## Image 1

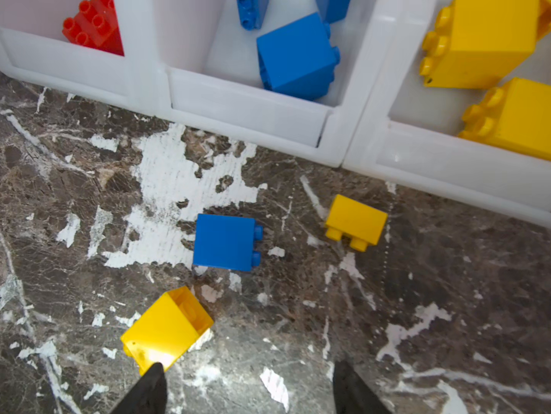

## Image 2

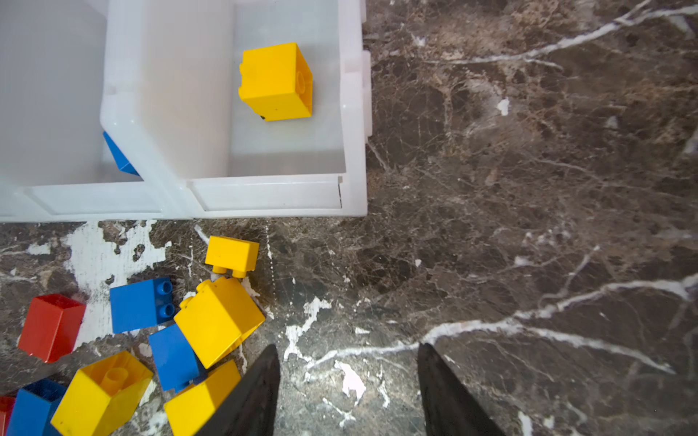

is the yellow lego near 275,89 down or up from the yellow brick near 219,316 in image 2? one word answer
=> up
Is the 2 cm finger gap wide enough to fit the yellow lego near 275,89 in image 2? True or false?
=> False
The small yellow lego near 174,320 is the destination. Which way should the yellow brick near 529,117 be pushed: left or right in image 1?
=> left
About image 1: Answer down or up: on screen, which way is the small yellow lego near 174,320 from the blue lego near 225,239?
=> down
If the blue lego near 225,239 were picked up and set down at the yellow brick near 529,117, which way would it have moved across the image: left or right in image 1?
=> right
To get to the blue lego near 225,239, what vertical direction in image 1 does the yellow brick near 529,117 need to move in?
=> down
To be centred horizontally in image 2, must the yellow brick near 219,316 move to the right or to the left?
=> right
